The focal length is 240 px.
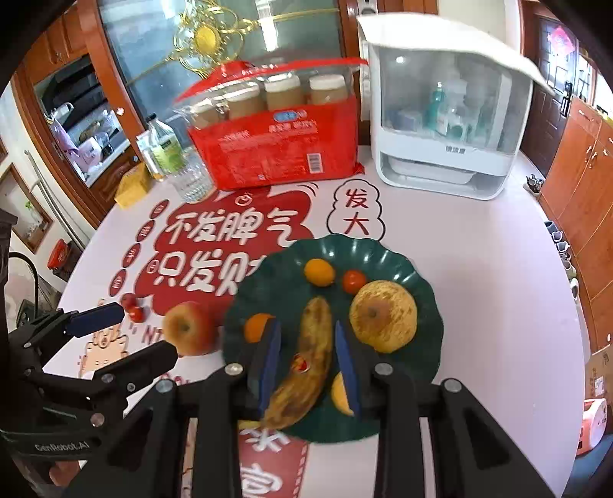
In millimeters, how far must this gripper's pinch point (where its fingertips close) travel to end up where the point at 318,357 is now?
92

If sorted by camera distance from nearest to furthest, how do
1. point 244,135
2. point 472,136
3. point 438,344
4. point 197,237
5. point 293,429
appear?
point 293,429, point 438,344, point 472,136, point 244,135, point 197,237

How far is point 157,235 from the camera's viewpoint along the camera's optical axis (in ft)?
1.350

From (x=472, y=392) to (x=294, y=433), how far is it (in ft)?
0.656

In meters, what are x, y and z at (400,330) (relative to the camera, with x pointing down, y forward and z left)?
(0.060, 0.192, -0.083)

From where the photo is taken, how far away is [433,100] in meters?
0.236

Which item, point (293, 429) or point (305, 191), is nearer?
point (293, 429)

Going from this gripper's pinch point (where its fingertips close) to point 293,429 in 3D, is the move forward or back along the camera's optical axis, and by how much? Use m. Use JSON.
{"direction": "forward", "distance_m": 0.052}

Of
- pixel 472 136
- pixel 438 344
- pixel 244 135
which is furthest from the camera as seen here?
pixel 244 135

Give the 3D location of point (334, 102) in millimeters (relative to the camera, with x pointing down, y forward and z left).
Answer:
(-238, 286, -40)

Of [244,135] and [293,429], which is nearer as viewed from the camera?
[293,429]

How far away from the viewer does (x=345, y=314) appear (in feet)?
0.842

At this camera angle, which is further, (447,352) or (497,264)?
(497,264)

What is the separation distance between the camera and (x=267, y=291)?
282 millimetres

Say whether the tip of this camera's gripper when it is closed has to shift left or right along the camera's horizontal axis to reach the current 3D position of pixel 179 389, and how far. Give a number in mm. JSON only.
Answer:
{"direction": "left", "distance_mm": 48}

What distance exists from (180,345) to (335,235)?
23.2cm

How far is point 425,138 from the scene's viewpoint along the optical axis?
266 millimetres

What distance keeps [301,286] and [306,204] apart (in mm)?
159

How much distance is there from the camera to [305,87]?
28.3 centimetres

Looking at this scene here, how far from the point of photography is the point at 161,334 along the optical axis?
284 millimetres

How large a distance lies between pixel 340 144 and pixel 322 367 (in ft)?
1.078

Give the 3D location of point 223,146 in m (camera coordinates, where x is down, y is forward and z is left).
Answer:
(-0.199, 0.345, 0.143)

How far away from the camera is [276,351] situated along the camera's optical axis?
0.327ft

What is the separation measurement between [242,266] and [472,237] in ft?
1.162

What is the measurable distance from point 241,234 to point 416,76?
36.1cm

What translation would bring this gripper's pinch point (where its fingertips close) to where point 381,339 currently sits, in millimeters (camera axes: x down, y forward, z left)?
(32, 66, -65)

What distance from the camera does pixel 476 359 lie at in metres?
0.205
